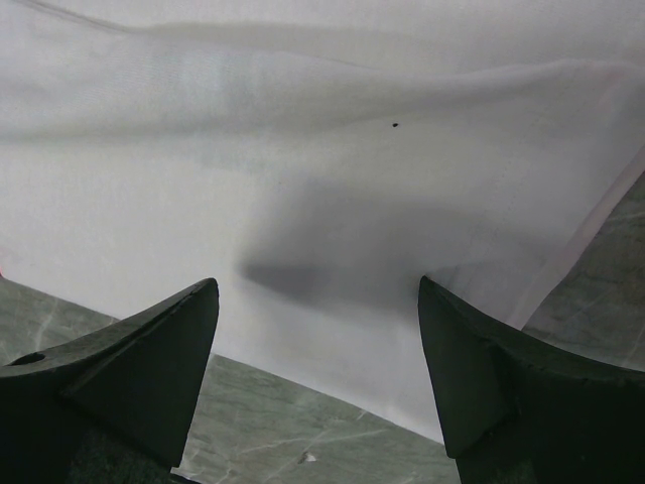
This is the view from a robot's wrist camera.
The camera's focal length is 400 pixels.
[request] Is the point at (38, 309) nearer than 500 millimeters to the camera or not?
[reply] Yes.
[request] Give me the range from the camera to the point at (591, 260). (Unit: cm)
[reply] Somewhere near 13.1 centimeters.
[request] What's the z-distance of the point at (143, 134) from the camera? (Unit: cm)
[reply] Approximately 14.4 centimeters.
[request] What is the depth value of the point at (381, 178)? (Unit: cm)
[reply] Somewhere near 13.3 centimeters.
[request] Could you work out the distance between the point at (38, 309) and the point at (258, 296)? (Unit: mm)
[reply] Best guess: 134 millimeters.
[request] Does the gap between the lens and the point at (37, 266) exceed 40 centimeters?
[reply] No.
